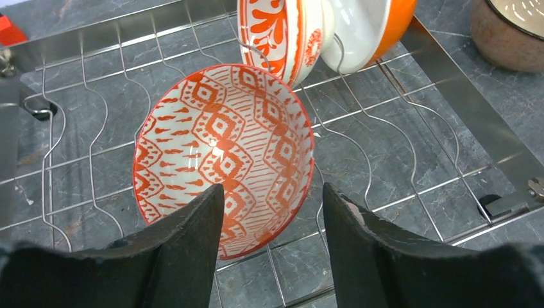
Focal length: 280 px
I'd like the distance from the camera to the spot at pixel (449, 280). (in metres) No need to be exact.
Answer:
0.05 metres.
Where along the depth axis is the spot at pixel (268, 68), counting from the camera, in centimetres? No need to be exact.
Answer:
26 centimetres.
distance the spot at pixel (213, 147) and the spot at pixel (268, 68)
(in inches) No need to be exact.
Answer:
4 inches.
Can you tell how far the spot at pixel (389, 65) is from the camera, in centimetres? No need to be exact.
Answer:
31 centimetres.
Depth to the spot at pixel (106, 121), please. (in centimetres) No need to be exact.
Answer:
30 centimetres.
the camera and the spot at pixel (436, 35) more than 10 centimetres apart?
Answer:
Yep.
